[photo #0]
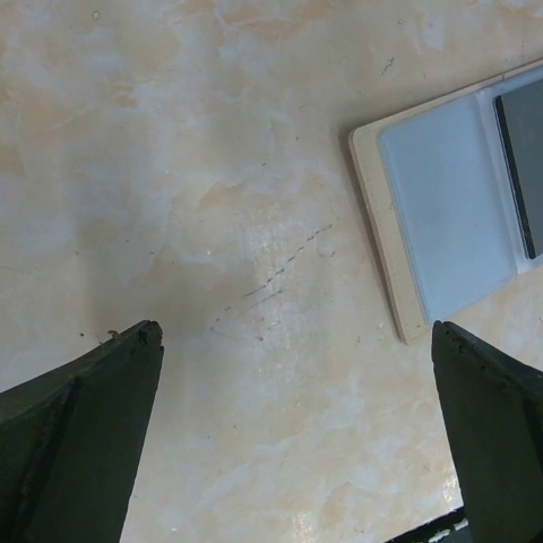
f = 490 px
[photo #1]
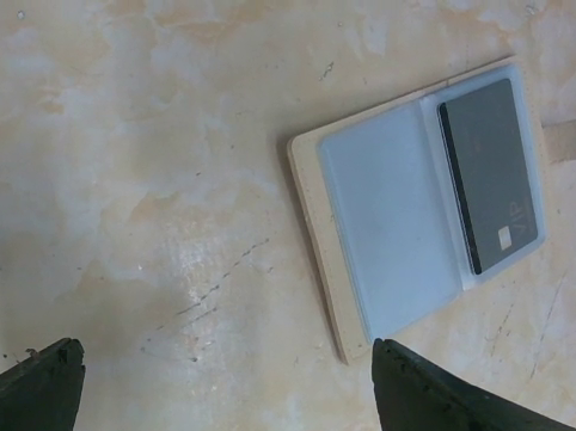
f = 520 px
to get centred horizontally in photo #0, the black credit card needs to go left.
